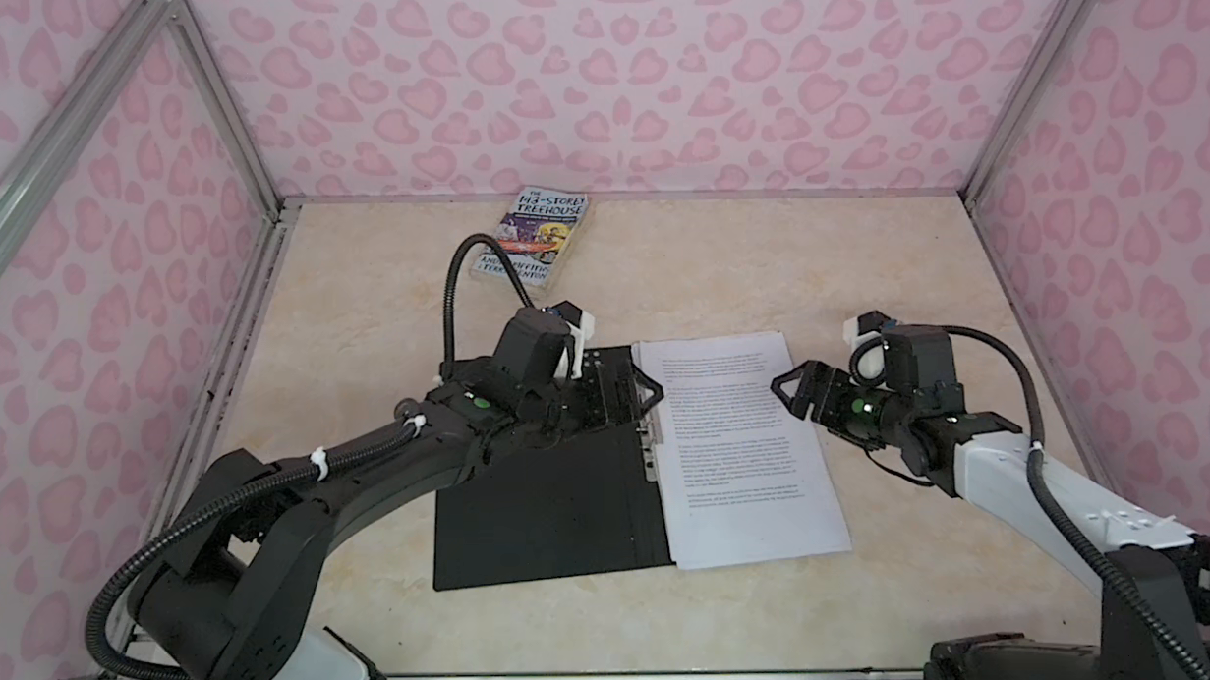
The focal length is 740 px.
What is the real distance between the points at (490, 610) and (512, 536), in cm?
8.3
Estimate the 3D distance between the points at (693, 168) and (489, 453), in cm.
72.1
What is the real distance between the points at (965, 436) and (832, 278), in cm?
51.8
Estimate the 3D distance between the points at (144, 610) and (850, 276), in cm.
98.1
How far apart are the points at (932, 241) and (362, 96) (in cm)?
92.5
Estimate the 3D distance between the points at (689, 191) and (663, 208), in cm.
8.2
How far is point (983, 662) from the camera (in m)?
0.63
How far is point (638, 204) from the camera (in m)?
1.23
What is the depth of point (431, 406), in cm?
63.2
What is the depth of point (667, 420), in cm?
97.2
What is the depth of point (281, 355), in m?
1.05
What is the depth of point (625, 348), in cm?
103.8
